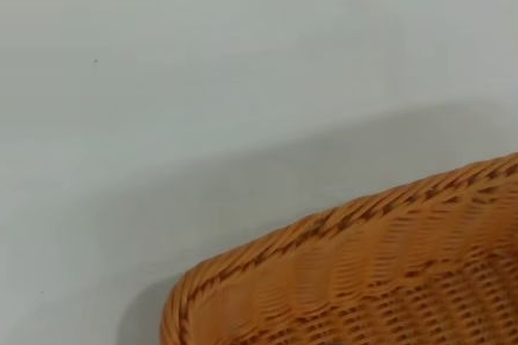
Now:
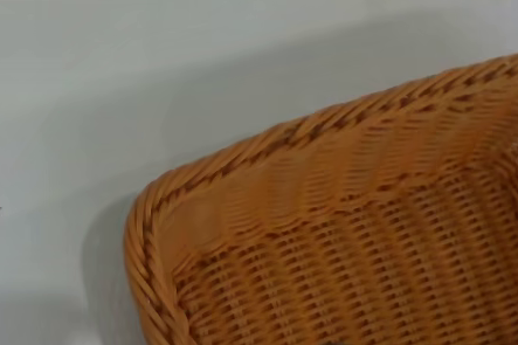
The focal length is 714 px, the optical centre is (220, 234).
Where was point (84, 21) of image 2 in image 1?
[124, 116]
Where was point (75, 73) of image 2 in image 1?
[114, 163]
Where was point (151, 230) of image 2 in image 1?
[187, 318]
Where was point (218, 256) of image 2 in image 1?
[248, 340]
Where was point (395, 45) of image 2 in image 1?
[419, 136]
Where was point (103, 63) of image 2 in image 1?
[141, 154]
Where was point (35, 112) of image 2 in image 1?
[76, 201]
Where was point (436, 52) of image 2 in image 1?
[459, 142]
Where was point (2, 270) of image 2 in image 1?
out of view
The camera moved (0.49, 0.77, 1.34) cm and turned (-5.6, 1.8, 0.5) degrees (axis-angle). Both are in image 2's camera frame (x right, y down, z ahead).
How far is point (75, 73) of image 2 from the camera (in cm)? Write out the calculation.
Match in image 1: (114, 163)
Lens distortion: small
Corrected for the turn = (114, 163) rotated by (5.6, -1.8, -0.5) degrees = (88, 92)
Parallax in y = 92 - 73 = 19 px
Pixels from centre = 92 - 234 = -142 px
Depth = (focal length × move down - pixels from centre × move ahead) / parallax = (714 × 0.77 - (-142) × 1.34) / 19 = (549.78 - (-190.28)) / 19 = 740.06 / 19 = 39.0 cm
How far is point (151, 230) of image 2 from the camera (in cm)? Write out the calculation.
Match in image 1: (187, 318)
Lens distortion: small
Corrected for the turn = (187, 318) rotated by (5.6, -1.8, -0.5) degrees = (165, 248)
Parallax in y = 248 - 230 = 18 px
Pixels from centre = 248 - 234 = 14 px
Depth = (focal length × move down - pixels from centre × move ahead) / parallax = (714 × 0.77 - 14 × 1.34) / 18 = (549.78 - 18.76) / 18 = 531.02 / 18 = 29.5 cm
